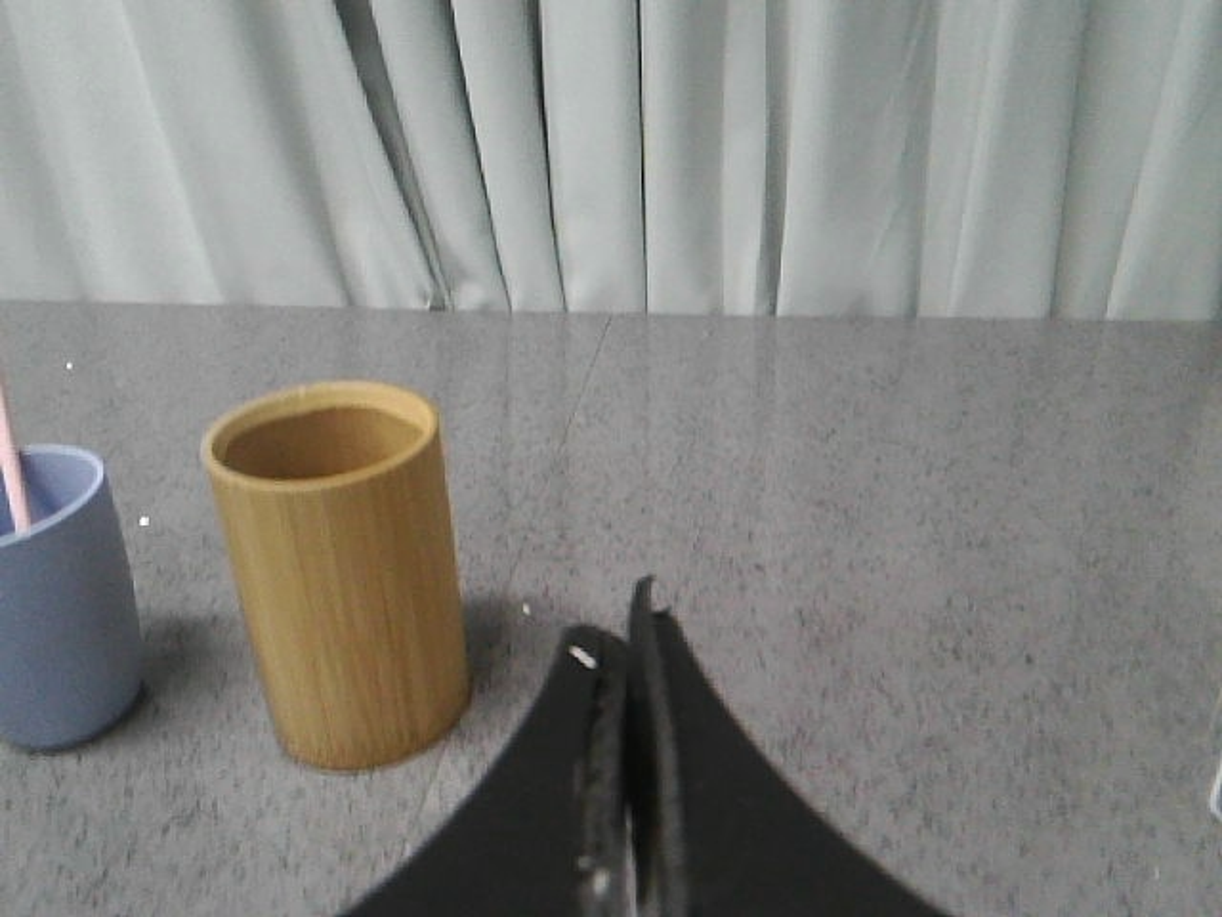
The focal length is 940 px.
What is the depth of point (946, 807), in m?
0.34
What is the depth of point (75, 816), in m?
0.35
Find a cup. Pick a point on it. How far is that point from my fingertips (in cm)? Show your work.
Where the fingertips would meet: pixel (628, 694), depth: about 11.7 cm
Cup: pixel (363, 574), depth: about 32.0 cm
Ahead = object depth - fingertip depth = 32.0 - 11.7 = 20.3 cm
Right of the fingertips: about -8.5 cm
Down from the fingertips: about 1.5 cm
Distance = sqrt(ahead^2 + right^2 + down^2) = sqrt(20.3^2 + (-8.5)^2 + 1.5^2) = 22.1 cm
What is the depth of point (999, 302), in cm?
75.7
